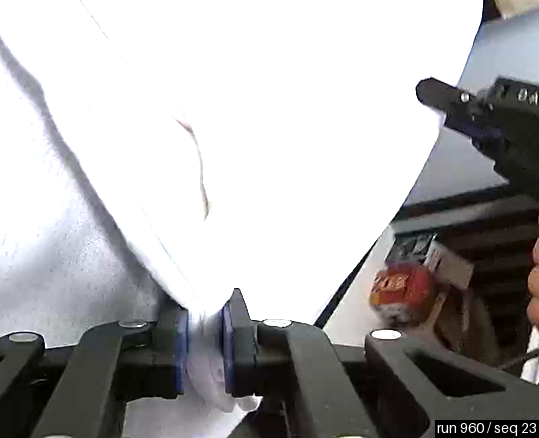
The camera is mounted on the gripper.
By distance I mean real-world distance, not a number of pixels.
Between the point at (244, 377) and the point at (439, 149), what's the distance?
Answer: Approximately 89.4 centimetres
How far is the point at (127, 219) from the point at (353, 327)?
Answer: Approximately 82.0 centimetres
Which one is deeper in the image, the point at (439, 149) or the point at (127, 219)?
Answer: The point at (439, 149)
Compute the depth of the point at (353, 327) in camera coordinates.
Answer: Approximately 90.4 centimetres
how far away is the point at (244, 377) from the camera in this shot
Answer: Approximately 10.5 centimetres
